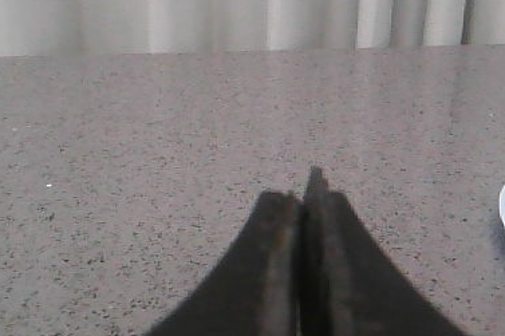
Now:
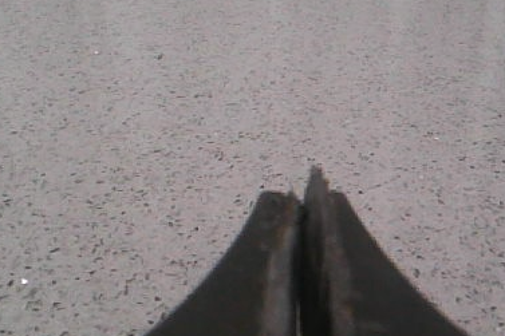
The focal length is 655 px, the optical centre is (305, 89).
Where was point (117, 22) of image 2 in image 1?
[7, 181]
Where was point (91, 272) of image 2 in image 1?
out of view
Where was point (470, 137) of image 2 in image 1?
hidden
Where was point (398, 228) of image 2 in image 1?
out of view
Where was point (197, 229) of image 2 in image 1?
out of view
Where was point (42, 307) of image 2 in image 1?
out of view
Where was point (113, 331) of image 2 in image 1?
out of view
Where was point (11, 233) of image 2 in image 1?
out of view
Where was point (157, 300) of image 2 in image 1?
out of view
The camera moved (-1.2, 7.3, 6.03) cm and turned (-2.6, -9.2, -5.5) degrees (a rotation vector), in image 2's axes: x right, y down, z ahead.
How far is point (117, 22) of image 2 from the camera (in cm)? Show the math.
Same point in image 1: (7, 181)
Lens distortion: small
Without the rotation = (7, 181) rotated by (2.6, 9.2, 5.5) degrees = (122, 124)
Disparity in y = 124 - 22 = 102 px
Pixels from centre = 124 - 89 = 35 px
Depth = (focal length · move down - pixels from centre · move ahead) / disparity = (655 · 7.3 - 35 · 6.03) / 102 = (4781.5 - 211.05) / 102 = 4570.45 / 102 = 44.8 cm
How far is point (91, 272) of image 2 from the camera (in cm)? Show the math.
Same point in image 1: out of view, so can't triangulate
Depth ≈ 22.2 cm
